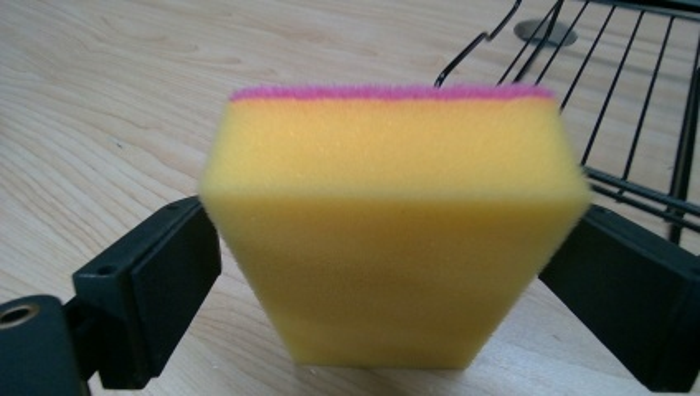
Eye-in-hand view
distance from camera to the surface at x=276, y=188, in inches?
approximately 2.5 inches

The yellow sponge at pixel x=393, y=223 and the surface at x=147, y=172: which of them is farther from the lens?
the surface at x=147, y=172

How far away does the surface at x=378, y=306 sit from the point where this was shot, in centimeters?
approximately 9.7 centimeters

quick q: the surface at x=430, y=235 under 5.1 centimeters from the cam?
no

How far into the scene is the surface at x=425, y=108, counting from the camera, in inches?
approximately 2.5 inches

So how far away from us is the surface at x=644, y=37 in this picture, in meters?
approximately 0.292 meters

